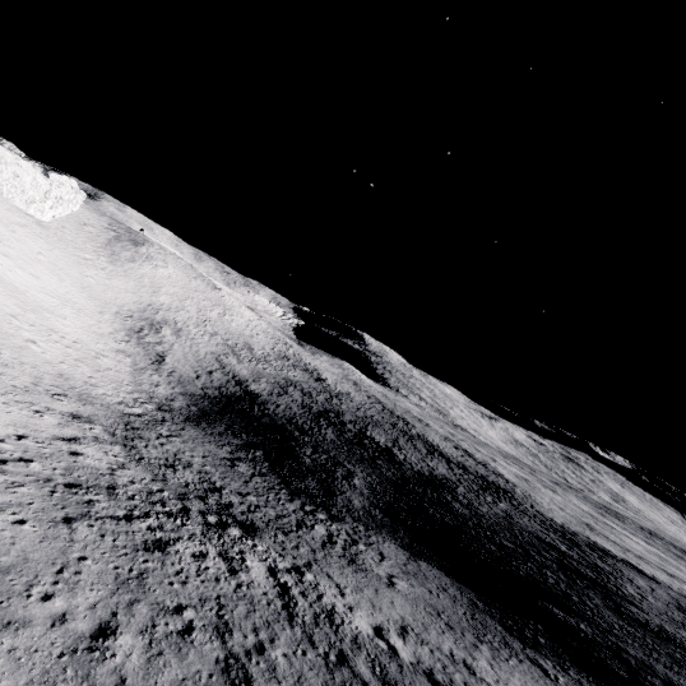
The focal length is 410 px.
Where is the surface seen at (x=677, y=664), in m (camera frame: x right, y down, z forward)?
(22.14, 21.31, 28.56)

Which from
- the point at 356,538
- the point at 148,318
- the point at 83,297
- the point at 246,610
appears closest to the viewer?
the point at 246,610

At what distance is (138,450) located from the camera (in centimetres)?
2786

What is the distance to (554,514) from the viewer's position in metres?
71.8

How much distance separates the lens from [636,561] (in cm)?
6319

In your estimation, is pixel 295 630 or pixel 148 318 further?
pixel 148 318

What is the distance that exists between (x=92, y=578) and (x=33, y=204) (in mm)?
68587

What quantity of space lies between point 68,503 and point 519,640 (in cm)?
2448

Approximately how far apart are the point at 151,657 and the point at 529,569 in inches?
1481

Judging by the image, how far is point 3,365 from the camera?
27.6 meters

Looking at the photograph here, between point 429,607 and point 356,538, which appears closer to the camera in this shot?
point 429,607

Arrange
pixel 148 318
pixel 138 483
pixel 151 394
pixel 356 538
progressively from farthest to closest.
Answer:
1. pixel 148 318
2. pixel 151 394
3. pixel 356 538
4. pixel 138 483

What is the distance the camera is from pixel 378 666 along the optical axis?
1463 cm

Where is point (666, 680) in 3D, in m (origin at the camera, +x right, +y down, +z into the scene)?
(19.08, 19.93, 25.51)

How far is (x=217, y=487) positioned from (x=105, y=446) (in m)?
7.84

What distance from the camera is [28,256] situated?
165 feet

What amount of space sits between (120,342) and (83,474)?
42.7 m

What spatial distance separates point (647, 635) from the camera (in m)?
32.0

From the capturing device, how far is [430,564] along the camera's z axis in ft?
106

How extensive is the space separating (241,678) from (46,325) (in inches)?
1697

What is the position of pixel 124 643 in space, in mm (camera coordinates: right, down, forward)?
(-5070, 6933, 9554)

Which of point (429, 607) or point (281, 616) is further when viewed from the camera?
point (429, 607)

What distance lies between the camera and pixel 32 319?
39.7 meters
